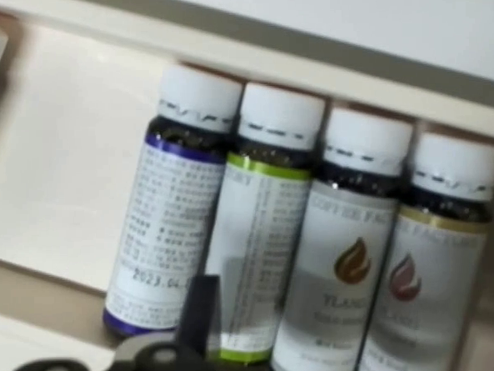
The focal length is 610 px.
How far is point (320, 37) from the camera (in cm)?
17.5
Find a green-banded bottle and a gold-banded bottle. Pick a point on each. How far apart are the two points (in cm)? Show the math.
Green-banded bottle: at (261, 248), depth ≈ 17.0 cm
Gold-banded bottle: at (426, 296), depth ≈ 16.6 cm
Difference in the image plane ≈ 4.7 cm
Depth difference = 17.0 - 16.6 = 0.4 cm
Distance = √(difference in the image plane² + depth difference²) = √(4.7² + 0.4²) = 4.7 cm
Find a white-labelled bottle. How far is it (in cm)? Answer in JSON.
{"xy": [338, 280], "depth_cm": 16.8}
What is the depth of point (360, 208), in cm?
16.3
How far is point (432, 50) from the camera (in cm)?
17.0
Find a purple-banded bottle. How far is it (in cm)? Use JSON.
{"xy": [169, 213], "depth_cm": 17.0}
